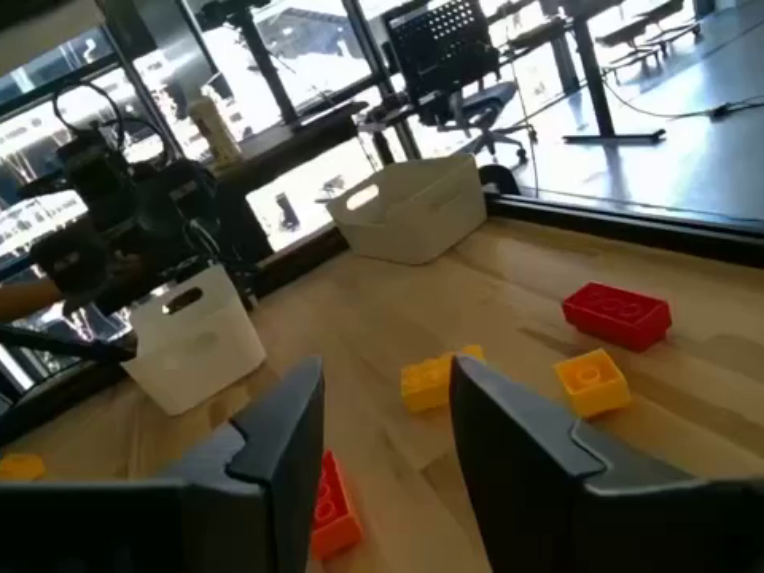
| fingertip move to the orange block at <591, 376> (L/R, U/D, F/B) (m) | right 0.137, then down 0.102, then forward 0.175 |
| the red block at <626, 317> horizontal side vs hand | right |
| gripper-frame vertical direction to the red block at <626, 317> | down |
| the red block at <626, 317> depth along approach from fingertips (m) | 0.216 |
